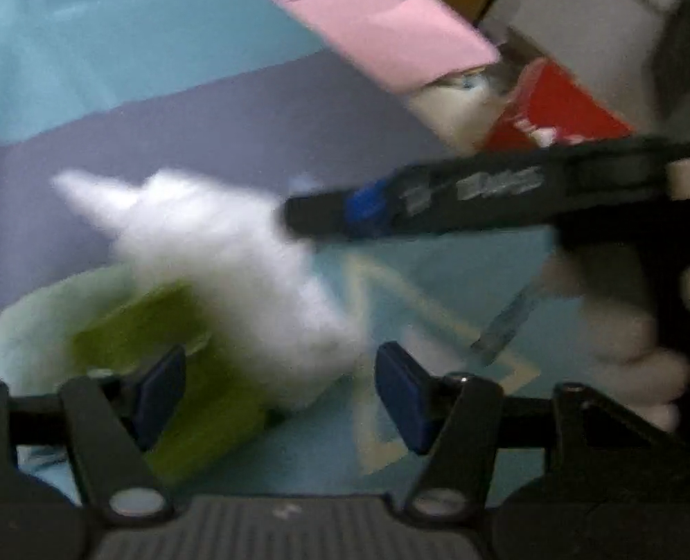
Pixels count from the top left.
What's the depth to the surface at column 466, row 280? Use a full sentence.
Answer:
As far as I can tell, the surface at column 466, row 280 is 34.1 centimetres from the camera.
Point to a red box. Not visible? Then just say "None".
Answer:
column 552, row 106
